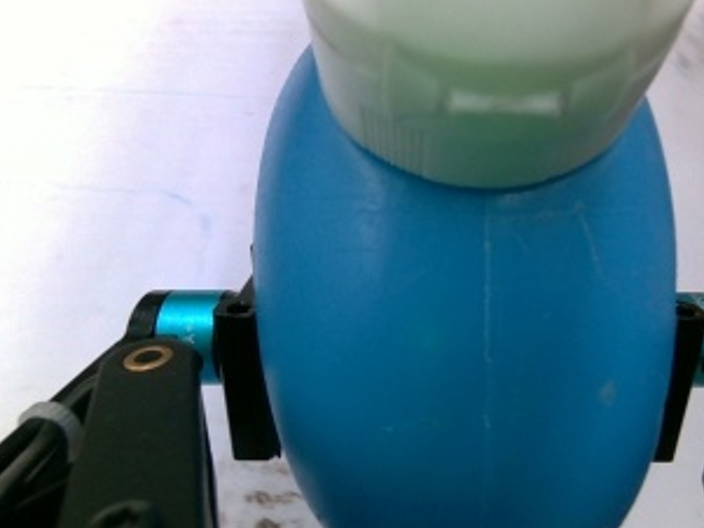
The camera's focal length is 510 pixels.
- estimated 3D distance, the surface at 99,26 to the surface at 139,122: 9.3 cm
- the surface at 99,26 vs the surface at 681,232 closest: The surface at 681,232
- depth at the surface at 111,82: 33.9 cm
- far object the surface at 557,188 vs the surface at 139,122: The surface at 139,122
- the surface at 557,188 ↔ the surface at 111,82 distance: 34.6 cm
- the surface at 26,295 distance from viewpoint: 28.5 cm
